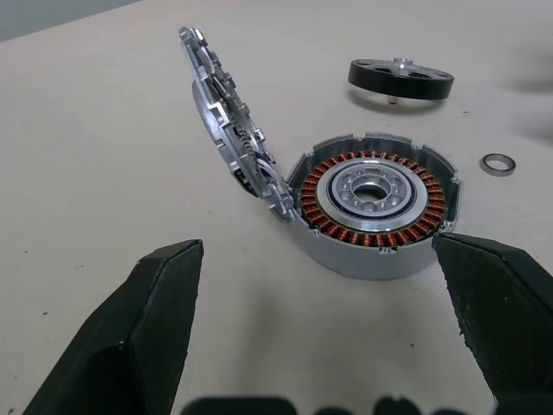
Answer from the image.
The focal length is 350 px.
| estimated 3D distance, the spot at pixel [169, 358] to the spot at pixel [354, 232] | 4 inches |
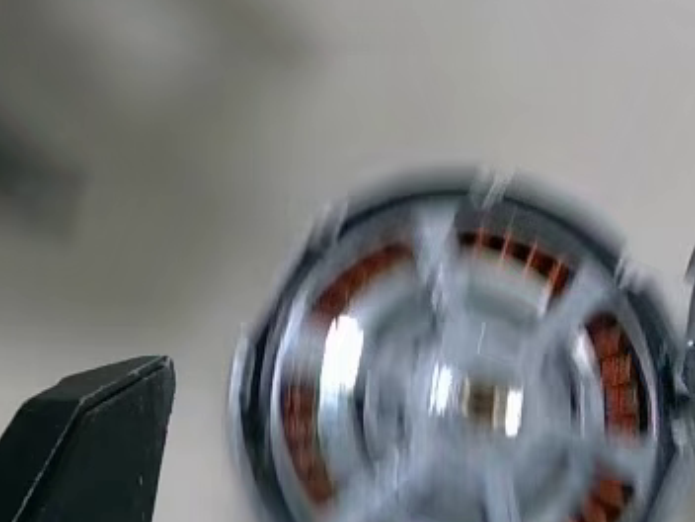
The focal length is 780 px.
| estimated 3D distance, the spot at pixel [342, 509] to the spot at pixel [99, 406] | 3 inches |
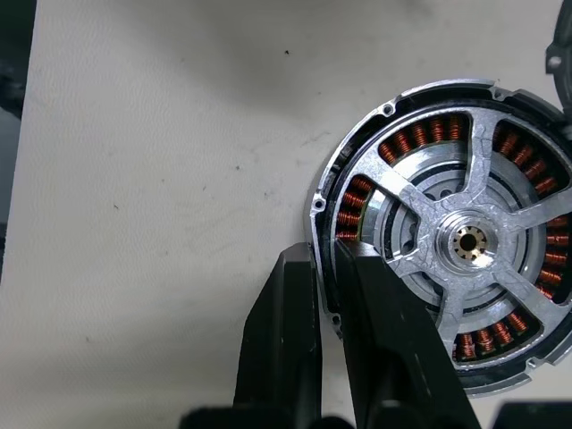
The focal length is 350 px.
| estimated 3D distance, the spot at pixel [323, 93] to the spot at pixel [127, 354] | 4 inches |
